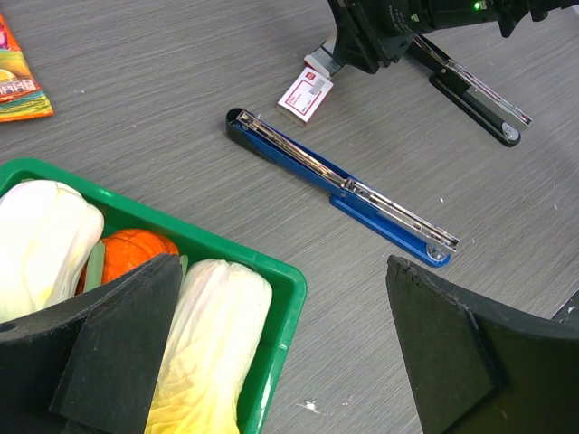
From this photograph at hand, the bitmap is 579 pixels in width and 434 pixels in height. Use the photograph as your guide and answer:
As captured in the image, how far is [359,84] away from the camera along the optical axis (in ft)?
1.48

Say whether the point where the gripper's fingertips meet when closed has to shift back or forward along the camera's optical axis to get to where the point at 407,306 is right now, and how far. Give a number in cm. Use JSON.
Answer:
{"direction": "back", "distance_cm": 2.6}

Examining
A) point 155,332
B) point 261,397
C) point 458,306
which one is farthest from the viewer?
point 261,397

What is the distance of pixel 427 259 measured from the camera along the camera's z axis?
394 millimetres

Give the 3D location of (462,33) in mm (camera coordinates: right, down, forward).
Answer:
(264, -285, 538)

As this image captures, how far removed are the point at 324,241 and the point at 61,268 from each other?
23.8cm

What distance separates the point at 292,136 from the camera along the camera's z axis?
1.313ft

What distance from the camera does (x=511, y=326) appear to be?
7.3 centimetres

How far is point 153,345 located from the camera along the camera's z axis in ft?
0.39

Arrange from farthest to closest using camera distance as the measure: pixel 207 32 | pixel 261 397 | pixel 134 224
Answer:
pixel 207 32, pixel 134 224, pixel 261 397

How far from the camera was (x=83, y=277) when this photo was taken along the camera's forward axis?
232 mm

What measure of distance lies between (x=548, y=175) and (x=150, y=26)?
553mm

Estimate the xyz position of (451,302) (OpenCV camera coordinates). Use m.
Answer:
(0.042, 0.022, 0.092)

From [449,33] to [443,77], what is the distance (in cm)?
10.8

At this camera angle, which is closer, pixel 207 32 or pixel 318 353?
pixel 318 353

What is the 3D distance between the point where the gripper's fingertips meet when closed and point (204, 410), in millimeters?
136

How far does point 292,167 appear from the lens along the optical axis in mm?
372

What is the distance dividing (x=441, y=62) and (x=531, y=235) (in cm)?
25.5

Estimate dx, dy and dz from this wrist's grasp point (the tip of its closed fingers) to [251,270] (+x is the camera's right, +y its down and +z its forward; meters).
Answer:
(-0.028, 0.024, 0.137)

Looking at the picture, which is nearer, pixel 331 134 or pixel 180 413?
pixel 180 413

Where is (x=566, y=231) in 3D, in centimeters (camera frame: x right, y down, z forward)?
(37.3, 1.7, 47.4)

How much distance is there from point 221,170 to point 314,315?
0.17 metres

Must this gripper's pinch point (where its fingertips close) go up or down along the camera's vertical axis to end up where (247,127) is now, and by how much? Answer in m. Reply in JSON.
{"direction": "up", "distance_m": 0.110}

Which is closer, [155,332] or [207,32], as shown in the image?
[155,332]

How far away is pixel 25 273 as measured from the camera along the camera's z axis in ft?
0.64

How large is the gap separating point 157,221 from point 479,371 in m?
0.24

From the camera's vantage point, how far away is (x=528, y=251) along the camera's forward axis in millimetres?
445
